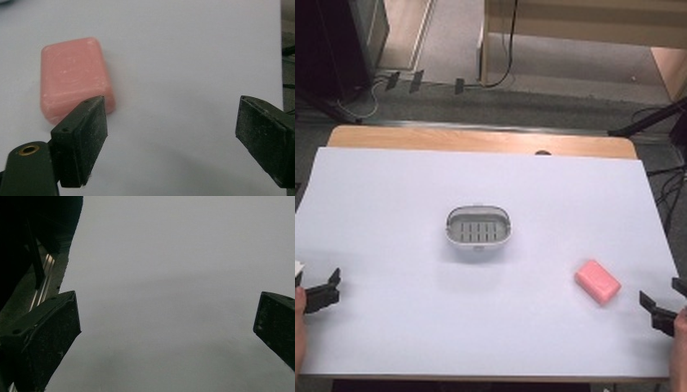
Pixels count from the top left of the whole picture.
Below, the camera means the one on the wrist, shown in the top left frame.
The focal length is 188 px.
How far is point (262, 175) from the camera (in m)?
0.126
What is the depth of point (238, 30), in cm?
22.5
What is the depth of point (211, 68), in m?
0.187
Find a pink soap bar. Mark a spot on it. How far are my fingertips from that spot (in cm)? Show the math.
Where the fingertips would meet: at (172, 108), depth ≈ 11.2 cm
Pink soap bar: at (75, 76), depth ≈ 14.4 cm
Forward = object depth − fingertip depth = 14.4 − 11.2 = 3.2 cm
Right of the fingertips ≈ -7.2 cm
Down from the fingertips ≈ -2.3 cm
Total distance = √(forward² + right² + down²) = √(3.2² + (-7.2)² + (-2.3)²) = 8.2 cm
